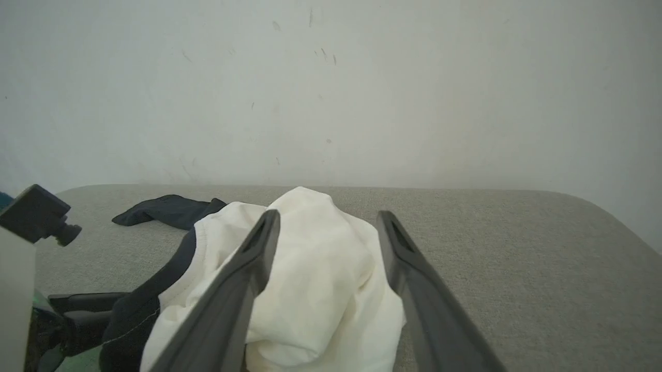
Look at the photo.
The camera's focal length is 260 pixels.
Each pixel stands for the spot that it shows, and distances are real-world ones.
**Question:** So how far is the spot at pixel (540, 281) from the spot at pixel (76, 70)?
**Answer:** About 0.93 meters.

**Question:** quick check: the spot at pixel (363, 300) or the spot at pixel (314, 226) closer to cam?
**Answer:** The spot at pixel (363, 300).

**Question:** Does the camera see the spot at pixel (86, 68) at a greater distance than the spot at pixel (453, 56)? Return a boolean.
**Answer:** True

